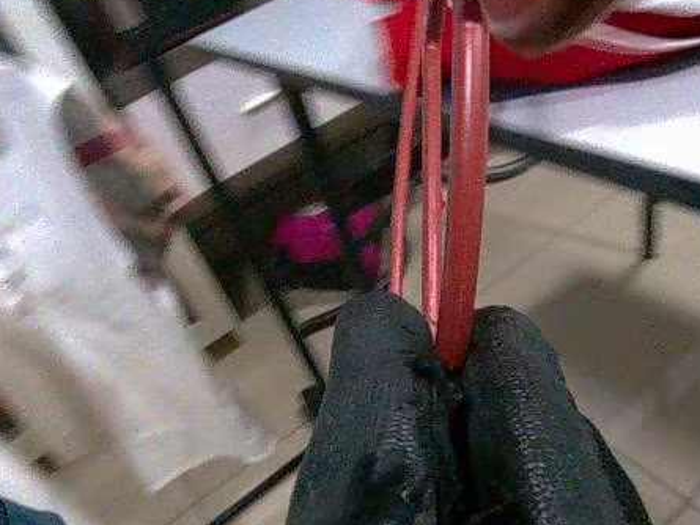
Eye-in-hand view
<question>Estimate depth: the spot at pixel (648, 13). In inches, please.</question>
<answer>10.9 inches.</answer>
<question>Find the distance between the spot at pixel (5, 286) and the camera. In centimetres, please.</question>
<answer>64.8 centimetres.</answer>
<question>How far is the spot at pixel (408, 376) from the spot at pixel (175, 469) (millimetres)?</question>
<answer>799 millimetres.</answer>
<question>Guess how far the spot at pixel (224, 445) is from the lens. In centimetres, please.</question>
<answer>76.8 centimetres.</answer>
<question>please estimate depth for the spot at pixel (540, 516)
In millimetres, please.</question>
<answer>55 millimetres.</answer>
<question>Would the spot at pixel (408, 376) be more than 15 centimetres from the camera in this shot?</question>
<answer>No.</answer>
